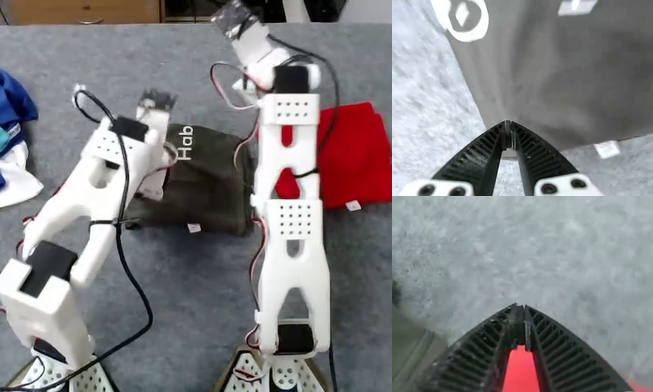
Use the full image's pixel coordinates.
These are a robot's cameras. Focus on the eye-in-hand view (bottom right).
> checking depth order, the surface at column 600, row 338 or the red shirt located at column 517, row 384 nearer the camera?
The red shirt located at column 517, row 384
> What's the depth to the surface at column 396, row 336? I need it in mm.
181 mm
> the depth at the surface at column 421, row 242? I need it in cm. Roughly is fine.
20 cm
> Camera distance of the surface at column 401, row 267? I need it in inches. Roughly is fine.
8 in
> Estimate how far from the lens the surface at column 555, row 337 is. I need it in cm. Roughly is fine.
11 cm
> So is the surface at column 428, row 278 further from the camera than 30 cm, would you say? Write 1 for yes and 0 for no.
0
